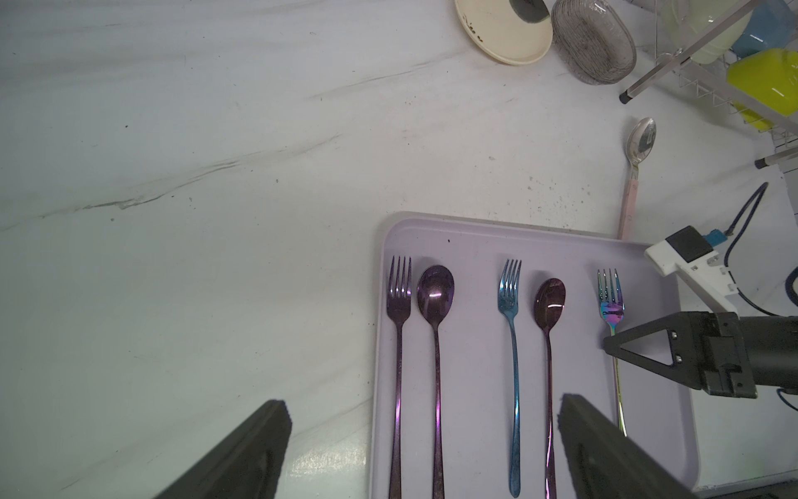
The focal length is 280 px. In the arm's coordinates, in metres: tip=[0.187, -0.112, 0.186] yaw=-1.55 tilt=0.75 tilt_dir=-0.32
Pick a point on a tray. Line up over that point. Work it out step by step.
Tray: at (469, 246)
Spot straight below the gripper: (349, 350)
Offset right in the image ≈ 0.126 m
Offset up in the image ≈ 0.098 m
Image right, in the arm's axes = (cos(yaw), sin(yaw)) = (cos(-1.55), sin(-1.55)) = (0.021, -1.000)
Image up, in the arm's axes = (-sin(yaw), cos(yaw)) = (1.000, 0.021)
Move = offset right × image right + offset up × image up = 0.126 × (0.021, -1.000) + 0.098 × (1.000, 0.021) = (0.101, -0.124) m
Goal = tip + move = (0.187, -0.112) + (0.101, -0.124) = (0.288, -0.236) m
Length of the move = √(0.101² + (-0.124)²) = 0.160 m
Lined up before the move (within 0.02 m)? 0.160 ≥ 0.02, so no
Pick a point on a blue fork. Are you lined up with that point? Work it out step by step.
Blue fork: at (508, 285)
Spot straight below the gripper: (349, 350)
Offset right in the image ≈ 0.168 m
Offset up in the image ≈ 0.060 m
Image right, in the arm's axes = (cos(yaw), sin(yaw)) = (cos(-1.55), sin(-1.55)) = (0.021, -1.000)
Image up, in the arm's axes = (-sin(yaw), cos(yaw)) = (1.000, 0.021)
Move = offset right × image right + offset up × image up = 0.168 × (0.021, -1.000) + 0.060 × (1.000, 0.021) = (0.064, -0.167) m
Goal = tip + move = (0.187, -0.112) + (0.064, -0.167) = (0.251, -0.279) m
Length of the move = √(0.064² + (-0.167)²) = 0.179 m
Lined up (within 0.02 m)? 0.179 ≥ 0.02, so no
